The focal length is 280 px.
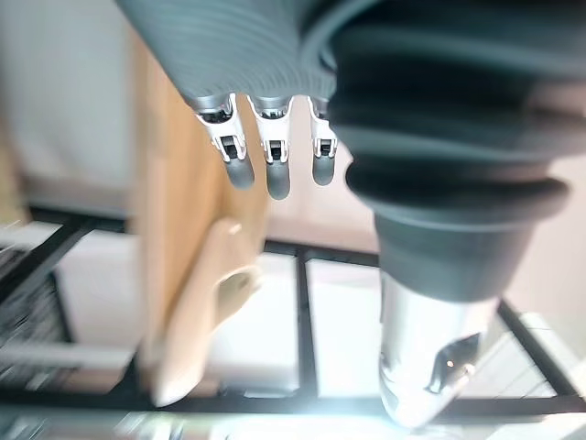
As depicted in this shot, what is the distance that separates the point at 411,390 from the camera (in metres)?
0.10

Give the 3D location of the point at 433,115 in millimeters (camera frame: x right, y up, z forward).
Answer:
(20, 17, 41)

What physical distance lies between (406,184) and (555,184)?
23 mm

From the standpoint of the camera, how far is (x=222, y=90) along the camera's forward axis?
6.3 centimetres

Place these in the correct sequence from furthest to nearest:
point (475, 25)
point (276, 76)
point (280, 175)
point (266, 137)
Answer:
point (280, 175), point (266, 137), point (276, 76), point (475, 25)

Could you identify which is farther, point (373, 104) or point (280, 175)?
point (280, 175)

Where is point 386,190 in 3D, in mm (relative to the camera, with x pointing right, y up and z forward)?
(16, 7, 51)

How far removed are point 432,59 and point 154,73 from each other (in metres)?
0.14

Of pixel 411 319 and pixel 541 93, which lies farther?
pixel 411 319

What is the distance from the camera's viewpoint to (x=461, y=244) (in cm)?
5.0

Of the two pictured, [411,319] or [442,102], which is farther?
[411,319]

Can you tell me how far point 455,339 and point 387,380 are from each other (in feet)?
0.17

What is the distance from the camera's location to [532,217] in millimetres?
45

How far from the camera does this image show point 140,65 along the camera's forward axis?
5.12 inches

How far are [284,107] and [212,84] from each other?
7.2cm

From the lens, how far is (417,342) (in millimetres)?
69

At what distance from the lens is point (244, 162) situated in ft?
0.51

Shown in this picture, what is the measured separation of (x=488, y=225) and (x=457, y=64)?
0.082 ft

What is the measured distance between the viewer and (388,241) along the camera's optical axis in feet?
0.20

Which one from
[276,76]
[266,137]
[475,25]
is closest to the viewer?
[475,25]

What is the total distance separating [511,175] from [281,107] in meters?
0.10

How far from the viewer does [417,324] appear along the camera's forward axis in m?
0.07

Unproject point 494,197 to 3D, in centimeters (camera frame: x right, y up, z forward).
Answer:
(3.1, 0.5, 4.4)
